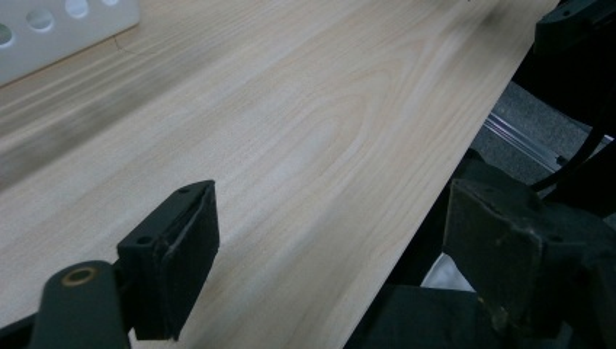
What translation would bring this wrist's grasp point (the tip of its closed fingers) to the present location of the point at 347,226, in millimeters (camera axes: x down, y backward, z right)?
(15, -23, 8)

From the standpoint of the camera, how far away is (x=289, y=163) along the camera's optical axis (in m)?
0.145

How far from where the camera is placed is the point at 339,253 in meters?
0.130

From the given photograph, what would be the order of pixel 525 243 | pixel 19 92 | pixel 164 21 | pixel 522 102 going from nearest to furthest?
pixel 525 243, pixel 19 92, pixel 164 21, pixel 522 102

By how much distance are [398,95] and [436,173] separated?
5.3 cm

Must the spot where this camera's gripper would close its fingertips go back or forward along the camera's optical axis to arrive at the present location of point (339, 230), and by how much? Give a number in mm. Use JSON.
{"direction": "forward", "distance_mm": 22}

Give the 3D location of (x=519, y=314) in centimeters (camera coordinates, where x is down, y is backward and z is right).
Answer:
(2.9, -6.4, 4.3)

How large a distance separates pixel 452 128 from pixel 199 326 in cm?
16.1

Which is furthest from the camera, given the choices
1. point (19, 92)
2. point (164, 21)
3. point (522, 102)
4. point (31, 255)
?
point (522, 102)

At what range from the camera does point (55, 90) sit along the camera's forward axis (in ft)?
0.444

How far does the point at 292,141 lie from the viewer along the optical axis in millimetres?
151

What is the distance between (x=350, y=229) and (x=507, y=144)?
1162 millimetres

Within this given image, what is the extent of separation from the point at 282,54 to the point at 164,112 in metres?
0.073

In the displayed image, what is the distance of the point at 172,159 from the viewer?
0.133 meters

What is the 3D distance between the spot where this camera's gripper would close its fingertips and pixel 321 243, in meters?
0.027

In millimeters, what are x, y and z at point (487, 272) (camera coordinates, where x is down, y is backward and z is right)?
(23, -74, 42)

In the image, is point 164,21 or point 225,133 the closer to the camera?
point 225,133

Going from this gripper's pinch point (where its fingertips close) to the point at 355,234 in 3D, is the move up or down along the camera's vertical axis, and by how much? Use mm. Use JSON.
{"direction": "down", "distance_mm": 18}

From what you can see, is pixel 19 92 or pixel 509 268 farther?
pixel 19 92

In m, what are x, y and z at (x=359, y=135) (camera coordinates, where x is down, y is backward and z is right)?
(-0.020, -0.163, 0.026)

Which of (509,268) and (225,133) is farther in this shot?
(225,133)

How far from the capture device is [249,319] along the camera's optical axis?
0.111 metres

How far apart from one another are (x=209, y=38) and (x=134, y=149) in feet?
0.253

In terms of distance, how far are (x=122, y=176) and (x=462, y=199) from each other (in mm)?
121

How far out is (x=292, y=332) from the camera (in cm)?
11.2

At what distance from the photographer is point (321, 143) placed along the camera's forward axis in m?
0.155

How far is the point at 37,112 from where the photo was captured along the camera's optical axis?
5.06 inches
